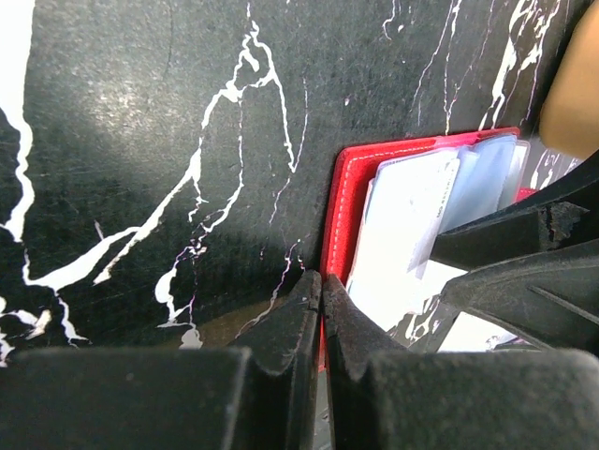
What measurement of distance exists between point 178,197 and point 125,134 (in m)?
0.019

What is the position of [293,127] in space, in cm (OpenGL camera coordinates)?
(-0.1, 2.6, -11.1)

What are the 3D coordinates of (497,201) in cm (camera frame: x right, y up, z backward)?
(11.8, 1.4, -23.3)

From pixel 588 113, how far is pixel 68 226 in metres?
0.262

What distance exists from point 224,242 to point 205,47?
5.0 cm

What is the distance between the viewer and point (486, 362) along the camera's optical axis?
32 mm

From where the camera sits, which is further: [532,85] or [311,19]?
[532,85]

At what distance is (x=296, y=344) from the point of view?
0.080m

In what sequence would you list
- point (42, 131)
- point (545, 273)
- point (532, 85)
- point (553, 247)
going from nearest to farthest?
point (42, 131) → point (545, 273) → point (553, 247) → point (532, 85)

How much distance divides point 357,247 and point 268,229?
0.133 feet

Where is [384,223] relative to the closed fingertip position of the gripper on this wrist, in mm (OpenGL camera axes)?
(25, 20, -4)

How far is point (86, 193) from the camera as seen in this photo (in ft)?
0.268

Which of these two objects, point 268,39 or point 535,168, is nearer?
point 268,39

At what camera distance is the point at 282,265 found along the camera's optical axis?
0.444 ft

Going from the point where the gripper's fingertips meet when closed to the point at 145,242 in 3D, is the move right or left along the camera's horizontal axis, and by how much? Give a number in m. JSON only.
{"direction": "left", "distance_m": 0.043}

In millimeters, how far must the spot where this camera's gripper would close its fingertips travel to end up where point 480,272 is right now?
73

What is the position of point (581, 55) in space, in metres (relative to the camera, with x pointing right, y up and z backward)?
(0.161, 0.097, -0.219)

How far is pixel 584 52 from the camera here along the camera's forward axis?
218 mm

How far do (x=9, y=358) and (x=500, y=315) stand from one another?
0.573 feet

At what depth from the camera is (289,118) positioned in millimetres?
109

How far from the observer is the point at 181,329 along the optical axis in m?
0.116

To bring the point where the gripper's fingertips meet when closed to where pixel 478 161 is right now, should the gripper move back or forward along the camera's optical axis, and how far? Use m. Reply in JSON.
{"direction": "forward", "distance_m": 0.048}

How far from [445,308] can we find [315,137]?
0.223 meters

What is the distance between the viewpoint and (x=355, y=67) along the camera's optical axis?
118 mm

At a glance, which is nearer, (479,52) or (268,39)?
(268,39)

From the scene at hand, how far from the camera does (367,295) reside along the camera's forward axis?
0.168m

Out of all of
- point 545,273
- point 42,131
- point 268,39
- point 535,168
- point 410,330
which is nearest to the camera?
point 42,131
